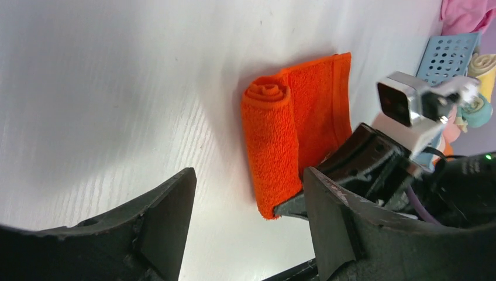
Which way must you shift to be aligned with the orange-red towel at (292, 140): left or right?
To bring the tool in line with the orange-red towel at (292, 140), nudge it right.
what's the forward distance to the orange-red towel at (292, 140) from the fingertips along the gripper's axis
Measured along the approach axis, the fingertips are short of the orange-red towel at (292, 140) by 0.055 m.
